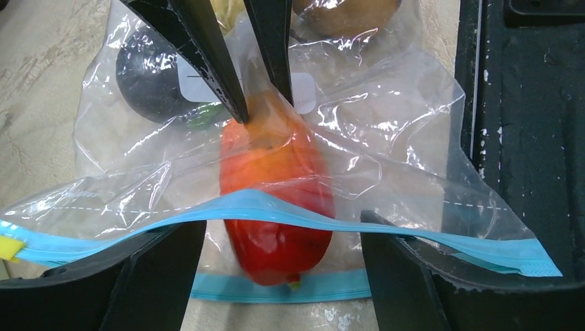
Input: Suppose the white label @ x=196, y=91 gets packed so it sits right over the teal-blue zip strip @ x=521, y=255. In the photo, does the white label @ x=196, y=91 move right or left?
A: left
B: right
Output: B
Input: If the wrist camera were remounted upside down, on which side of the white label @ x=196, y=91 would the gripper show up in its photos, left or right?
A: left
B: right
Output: A
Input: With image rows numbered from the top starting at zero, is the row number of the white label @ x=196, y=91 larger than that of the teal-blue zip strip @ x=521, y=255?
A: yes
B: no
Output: B
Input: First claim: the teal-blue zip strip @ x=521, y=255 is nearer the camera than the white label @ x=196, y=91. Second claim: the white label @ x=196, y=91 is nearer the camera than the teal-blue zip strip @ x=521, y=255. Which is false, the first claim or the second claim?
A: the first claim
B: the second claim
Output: B
